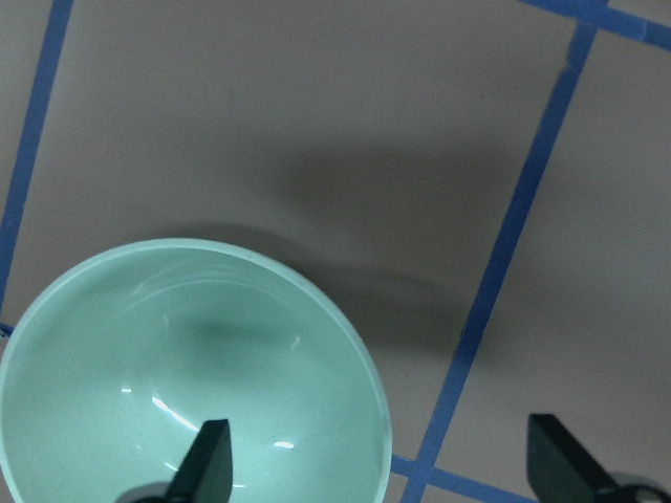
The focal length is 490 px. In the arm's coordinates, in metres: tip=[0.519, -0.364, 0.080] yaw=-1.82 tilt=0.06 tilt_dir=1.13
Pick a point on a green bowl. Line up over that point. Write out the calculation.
Green bowl: pixel (164, 335)
Going straight down, the gripper lands at: (374, 354)
Offset right in the image ≈ -0.099 m
Offset up in the image ≈ 0.014 m
Image right, in the arm's axes = (cos(yaw), sin(yaw)) = (cos(-1.82), sin(-1.82)) = (-0.247, -0.969)
Image up, in the arm's axes = (-sin(yaw), cos(yaw)) = (0.969, -0.247)
Move = offset right × image right + offset up × image up = -0.099 × (-0.247, -0.969) + 0.014 × (0.969, -0.247) = (0.038, 0.092) m
Goal = tip + move = (0.519, -0.364) + (0.038, 0.092) = (0.557, -0.272) m
Length of the move = √(0.038² + 0.092²) = 0.100 m
Lined up already (within 0.02 m)? 0.100 ≥ 0.02, so no
